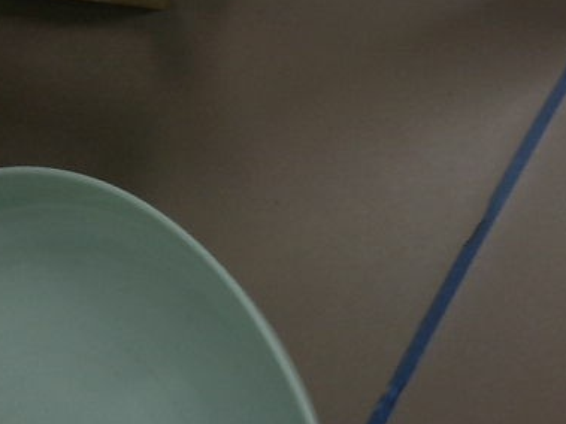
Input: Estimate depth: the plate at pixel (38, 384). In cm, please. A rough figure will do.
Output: Close to 21 cm.
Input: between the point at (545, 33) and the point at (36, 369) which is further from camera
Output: My answer is the point at (545, 33).
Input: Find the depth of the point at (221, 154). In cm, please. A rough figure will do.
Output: About 38 cm from the camera.
